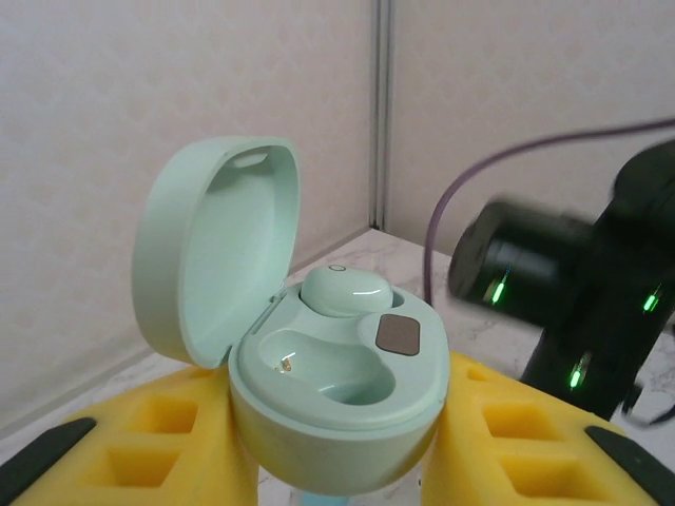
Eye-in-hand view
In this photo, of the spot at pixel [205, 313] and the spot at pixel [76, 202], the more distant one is the spot at pixel [76, 202].
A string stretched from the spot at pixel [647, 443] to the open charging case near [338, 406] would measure 57 cm.
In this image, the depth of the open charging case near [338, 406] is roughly 6 cm.
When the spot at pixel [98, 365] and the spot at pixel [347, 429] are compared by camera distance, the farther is the spot at pixel [98, 365].
